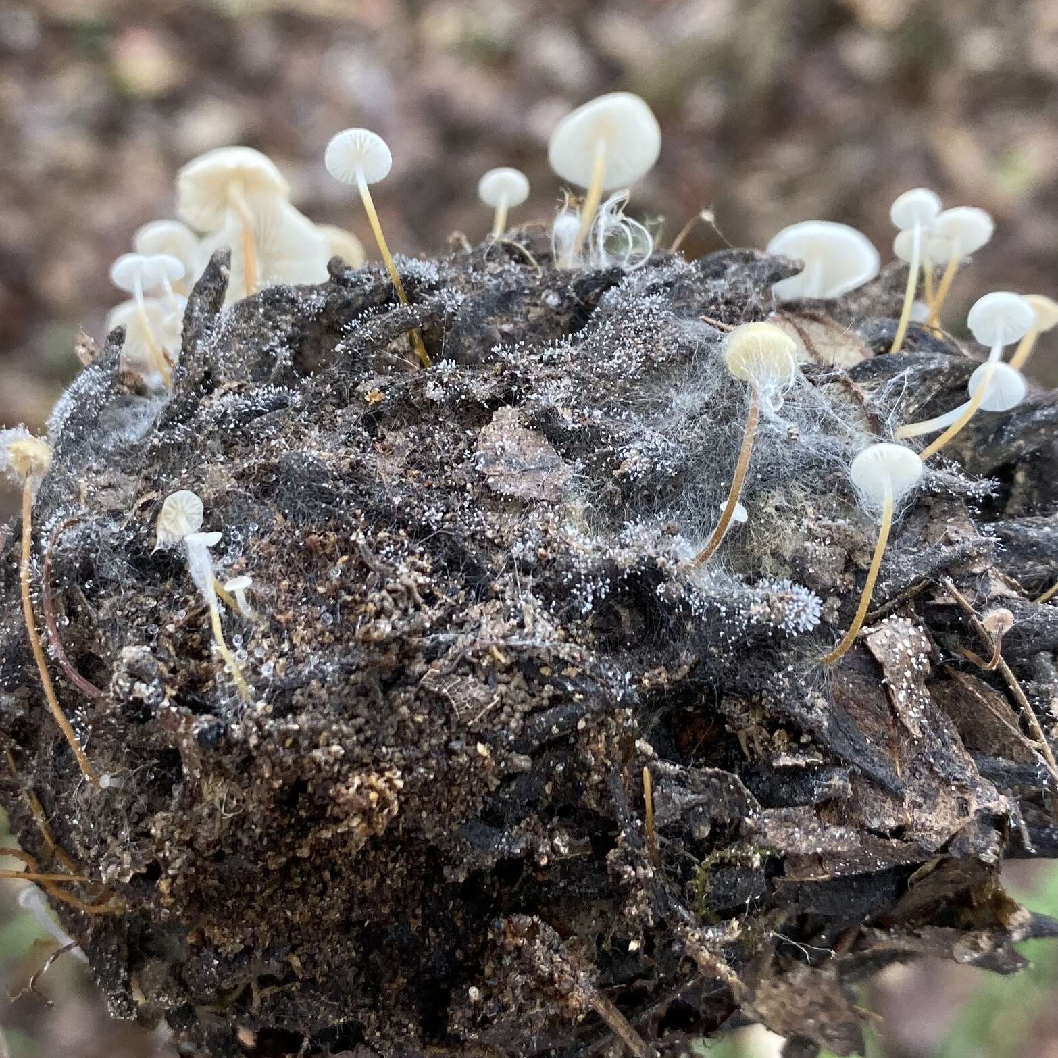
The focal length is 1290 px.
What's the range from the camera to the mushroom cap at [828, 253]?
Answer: 4.5 inches.
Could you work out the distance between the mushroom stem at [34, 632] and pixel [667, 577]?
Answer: 1.7 inches.
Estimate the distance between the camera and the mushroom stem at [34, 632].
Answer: 3.5 inches.
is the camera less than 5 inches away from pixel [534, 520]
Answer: Yes.
